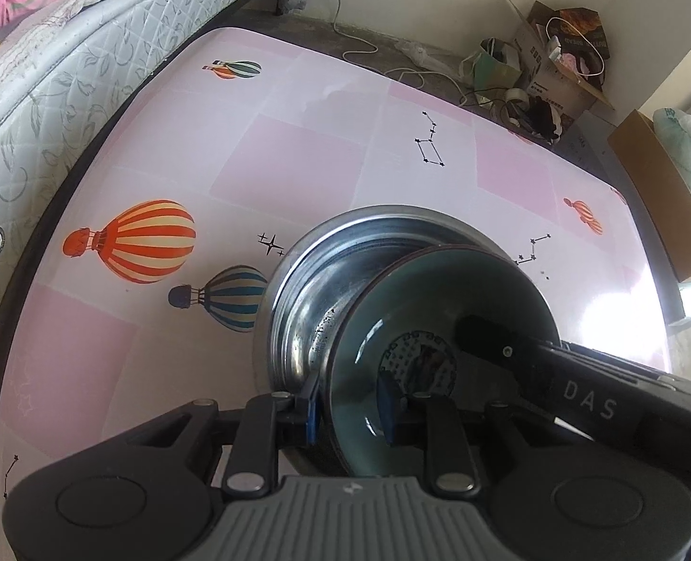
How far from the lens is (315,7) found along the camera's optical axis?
1226mm

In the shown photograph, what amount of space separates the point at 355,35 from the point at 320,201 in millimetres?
1432

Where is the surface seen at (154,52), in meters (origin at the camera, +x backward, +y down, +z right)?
(-0.550, -0.483, -0.401)

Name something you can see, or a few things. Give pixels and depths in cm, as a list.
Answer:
- table (300, 153): 26.6 cm
- carried ceramic bowl (448, 323): 16.6 cm

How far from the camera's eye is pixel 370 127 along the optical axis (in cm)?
30.2

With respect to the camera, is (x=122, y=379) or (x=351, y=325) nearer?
(x=351, y=325)

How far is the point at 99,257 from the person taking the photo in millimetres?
189

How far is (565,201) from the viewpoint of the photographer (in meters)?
0.328

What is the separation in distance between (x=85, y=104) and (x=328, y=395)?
61.7cm

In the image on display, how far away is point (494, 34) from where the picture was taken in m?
1.186

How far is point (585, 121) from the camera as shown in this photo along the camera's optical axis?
2.222 feet

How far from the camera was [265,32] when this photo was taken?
3.788ft

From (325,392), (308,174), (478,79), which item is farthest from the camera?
(478,79)

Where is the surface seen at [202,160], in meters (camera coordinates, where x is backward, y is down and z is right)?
(-0.240, -0.091, -0.107)

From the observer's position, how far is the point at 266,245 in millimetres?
225

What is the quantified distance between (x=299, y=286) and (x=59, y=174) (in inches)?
21.09

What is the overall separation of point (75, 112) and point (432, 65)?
1324mm

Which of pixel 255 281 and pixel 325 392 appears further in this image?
pixel 255 281
